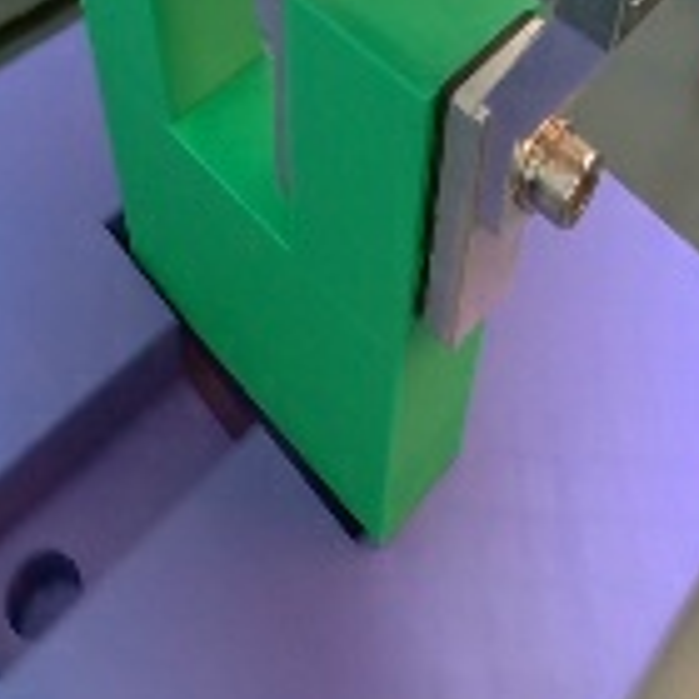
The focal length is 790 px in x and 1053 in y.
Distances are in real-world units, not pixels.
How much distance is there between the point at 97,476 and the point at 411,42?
13.6cm

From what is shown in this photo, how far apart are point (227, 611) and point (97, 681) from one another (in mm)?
30

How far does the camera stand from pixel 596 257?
238mm

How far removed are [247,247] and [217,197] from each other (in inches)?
0.41

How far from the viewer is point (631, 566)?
0.626 feet

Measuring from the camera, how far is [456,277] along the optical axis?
130 mm

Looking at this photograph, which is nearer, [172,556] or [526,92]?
[526,92]

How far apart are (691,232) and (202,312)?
0.711ft

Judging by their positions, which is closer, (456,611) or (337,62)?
(337,62)

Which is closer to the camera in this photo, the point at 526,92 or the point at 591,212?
the point at 526,92

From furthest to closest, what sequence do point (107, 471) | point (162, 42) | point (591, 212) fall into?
point (591, 212)
point (107, 471)
point (162, 42)

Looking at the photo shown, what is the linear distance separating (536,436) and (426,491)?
0.033 meters

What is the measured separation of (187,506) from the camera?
0.616 ft

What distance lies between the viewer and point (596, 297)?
230 millimetres

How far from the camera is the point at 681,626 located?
0.797ft

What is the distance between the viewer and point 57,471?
0.205 meters

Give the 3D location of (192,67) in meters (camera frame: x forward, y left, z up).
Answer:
(0.175, 0.035, 0.047)

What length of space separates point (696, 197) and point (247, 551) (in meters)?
0.243

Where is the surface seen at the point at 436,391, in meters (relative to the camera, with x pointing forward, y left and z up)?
(0.170, -0.019, -0.007)

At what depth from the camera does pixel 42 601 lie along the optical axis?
0.205 m

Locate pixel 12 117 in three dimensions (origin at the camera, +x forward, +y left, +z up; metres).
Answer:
(0.243, 0.105, 0.054)

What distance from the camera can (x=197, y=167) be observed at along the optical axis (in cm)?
17.5

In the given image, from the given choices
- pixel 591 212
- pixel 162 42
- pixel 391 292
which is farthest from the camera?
pixel 591 212
